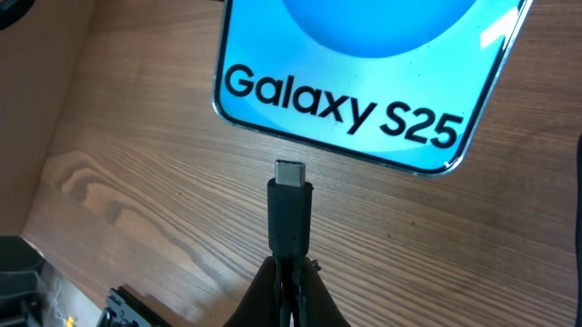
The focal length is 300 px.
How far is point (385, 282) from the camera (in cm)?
30.5
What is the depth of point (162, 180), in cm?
49.0
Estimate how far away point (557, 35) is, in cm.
27.6
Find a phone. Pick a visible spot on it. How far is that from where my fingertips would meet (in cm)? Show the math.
Where the fingertips would meet: at (287, 271), depth ~ 9.5 cm
Phone: at (358, 77), depth ~ 7.3 cm
Forward = object depth - fingertip depth = 7.3 - 9.5 = -2.2 cm
Right of the fingertips ~ 1.8 cm
Down from the fingertips ~ -5.6 cm
Distance = sqrt(forward**2 + right**2 + down**2) = sqrt((-2.2)**2 + 1.8**2 + (-5.6)**2) = 6.3 cm
